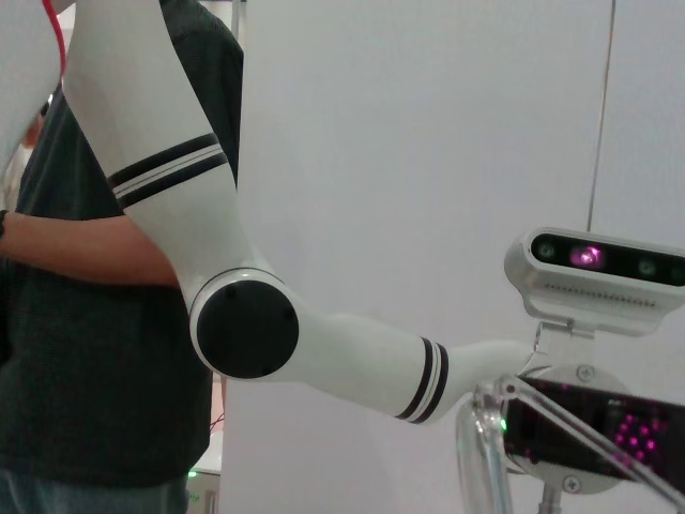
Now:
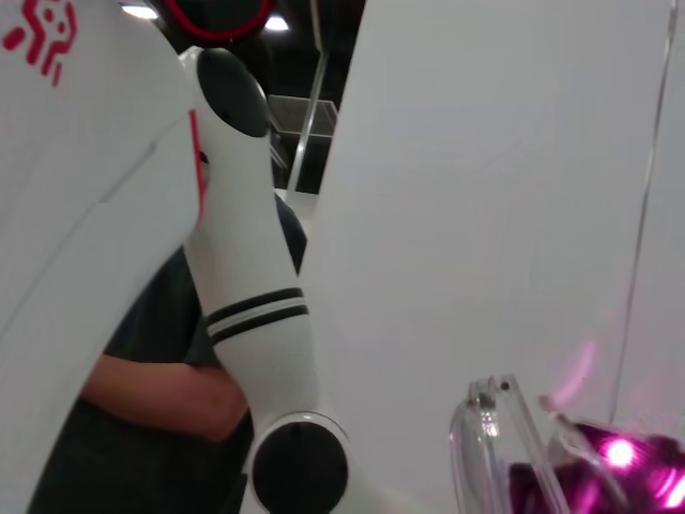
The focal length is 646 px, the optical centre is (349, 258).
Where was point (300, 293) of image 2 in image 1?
[213, 140]
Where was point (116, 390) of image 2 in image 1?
[68, 255]
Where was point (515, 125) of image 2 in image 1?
out of view
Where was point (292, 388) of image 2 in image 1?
[222, 249]
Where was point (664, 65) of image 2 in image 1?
out of view
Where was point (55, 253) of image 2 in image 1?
out of view
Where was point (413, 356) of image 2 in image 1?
[373, 183]
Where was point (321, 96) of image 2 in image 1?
out of view
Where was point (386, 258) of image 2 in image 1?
[333, 78]
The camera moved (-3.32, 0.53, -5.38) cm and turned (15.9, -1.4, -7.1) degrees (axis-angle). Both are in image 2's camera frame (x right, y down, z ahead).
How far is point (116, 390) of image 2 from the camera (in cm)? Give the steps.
Match in image 1: (68, 255)
Lens distortion: small
Corrected for the turn = (68, 255) rotated by (-15.9, 1.4, 7.1) degrees = (70, 402)
Disparity in x = 70 - 116 = -46 px
Pixels from centre = 70 - 349 = -279 px
Depth = (focal length * move right - pixels from centre * move ahead) / disparity = (646 * (-3.32) - (-279) * (-5.38)) / (-46) = (-2144.72 - 1501.02) / (-46) = -3645.74 / (-46) = 79.3 cm
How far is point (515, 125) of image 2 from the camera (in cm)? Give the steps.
Match in image 1: out of view, so can't triangulate
Depth by eye ≈ 81.6 cm
